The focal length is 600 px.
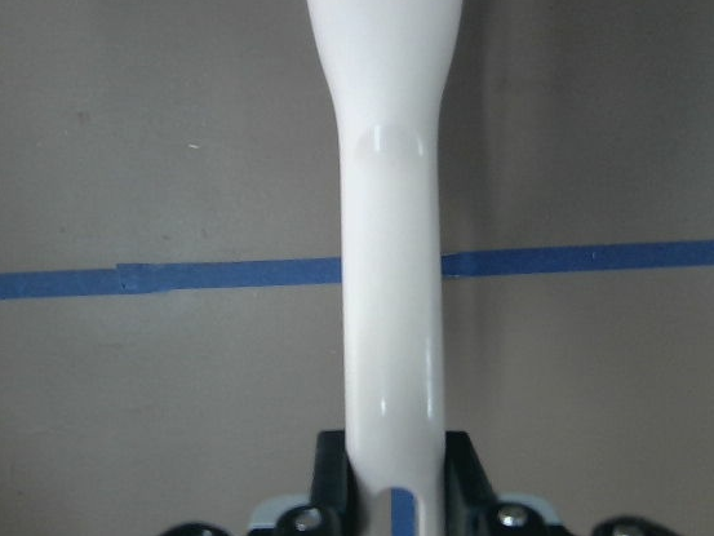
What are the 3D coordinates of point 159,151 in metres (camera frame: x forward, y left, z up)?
(0.202, 0.067, 0.040)

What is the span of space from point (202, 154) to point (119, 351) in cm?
8.1

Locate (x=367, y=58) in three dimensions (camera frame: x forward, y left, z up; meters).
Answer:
(0.142, -0.002, 0.050)

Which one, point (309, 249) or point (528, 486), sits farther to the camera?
point (528, 486)

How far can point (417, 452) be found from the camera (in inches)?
5.48

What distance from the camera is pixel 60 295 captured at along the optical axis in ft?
0.708

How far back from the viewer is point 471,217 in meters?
0.215

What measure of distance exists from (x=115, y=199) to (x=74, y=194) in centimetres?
1.4

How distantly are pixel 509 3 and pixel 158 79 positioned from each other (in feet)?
0.389

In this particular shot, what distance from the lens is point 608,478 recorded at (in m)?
0.252

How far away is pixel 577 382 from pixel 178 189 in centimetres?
16.9

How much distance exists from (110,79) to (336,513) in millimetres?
155

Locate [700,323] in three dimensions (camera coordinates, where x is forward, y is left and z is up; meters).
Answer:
(0.233, -0.133, -0.022)

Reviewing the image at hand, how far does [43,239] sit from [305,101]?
104mm

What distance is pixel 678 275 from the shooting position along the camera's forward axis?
0.742ft

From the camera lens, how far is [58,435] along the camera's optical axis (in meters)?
0.233

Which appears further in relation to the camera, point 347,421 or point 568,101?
point 568,101

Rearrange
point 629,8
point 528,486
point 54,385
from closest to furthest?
point 629,8 < point 54,385 < point 528,486

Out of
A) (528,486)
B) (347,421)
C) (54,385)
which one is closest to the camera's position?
(347,421)

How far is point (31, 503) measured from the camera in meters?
0.241

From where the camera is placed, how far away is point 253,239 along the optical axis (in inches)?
8.39

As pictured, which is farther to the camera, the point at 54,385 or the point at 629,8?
the point at 54,385

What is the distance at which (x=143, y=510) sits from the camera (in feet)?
0.803
